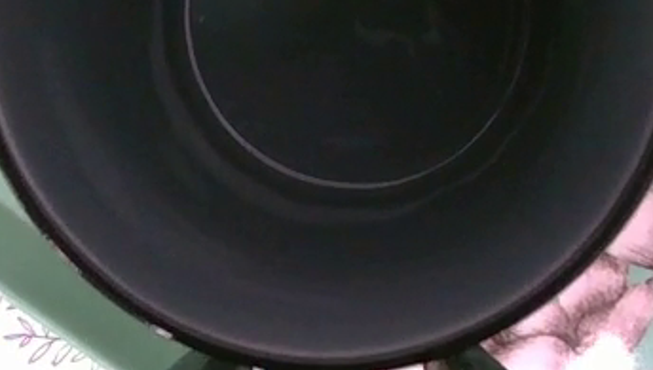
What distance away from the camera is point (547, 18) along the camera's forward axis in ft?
0.392

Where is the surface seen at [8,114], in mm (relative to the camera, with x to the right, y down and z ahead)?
(-40, -9, 104)

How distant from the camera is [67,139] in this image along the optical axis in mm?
110

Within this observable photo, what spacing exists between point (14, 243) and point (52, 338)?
0.029 metres

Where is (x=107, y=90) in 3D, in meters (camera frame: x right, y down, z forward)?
(-0.031, -0.013, 0.116)

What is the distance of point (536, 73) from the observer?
0.122 metres

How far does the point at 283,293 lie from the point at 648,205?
0.112 m

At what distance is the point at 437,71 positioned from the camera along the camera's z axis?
130 mm

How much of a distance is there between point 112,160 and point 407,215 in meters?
0.043

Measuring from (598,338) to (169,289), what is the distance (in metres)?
0.126

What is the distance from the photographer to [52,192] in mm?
106

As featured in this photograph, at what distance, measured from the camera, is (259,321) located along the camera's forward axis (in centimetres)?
10.7

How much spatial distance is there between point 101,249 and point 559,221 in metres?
0.059

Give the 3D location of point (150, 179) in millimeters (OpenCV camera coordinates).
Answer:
(-25, -1, 117)

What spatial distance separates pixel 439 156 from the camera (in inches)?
5.12

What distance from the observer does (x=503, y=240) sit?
108 mm

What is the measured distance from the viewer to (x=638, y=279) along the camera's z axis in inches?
7.55
